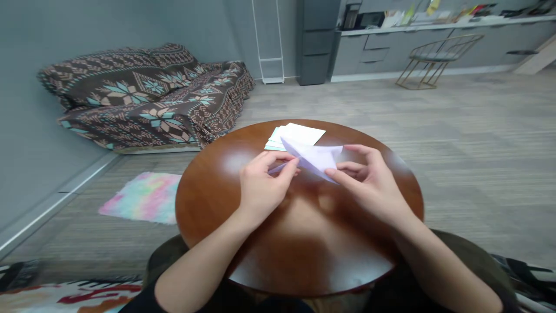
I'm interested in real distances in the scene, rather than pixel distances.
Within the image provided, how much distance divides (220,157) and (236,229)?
30.0cm

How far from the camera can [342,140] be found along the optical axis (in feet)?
1.483

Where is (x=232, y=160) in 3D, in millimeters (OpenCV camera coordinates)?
(-151, 11, 406)

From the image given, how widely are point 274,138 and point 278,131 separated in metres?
0.055

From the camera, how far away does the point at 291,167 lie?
8.09 inches

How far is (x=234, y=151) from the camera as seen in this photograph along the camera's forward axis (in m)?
0.440

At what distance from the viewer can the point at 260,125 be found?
0.540 meters

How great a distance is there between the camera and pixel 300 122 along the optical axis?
1.815 ft

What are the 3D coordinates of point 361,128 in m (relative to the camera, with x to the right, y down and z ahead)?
(1.072, -0.536, 1.884)

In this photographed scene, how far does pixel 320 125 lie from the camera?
1.713ft

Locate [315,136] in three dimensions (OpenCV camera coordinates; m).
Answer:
(0.110, -0.093, 0.466)

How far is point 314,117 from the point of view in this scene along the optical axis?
6.184 feet

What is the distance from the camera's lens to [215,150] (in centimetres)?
44.9

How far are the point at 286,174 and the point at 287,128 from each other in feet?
1.197

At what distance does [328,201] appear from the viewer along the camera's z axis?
354mm
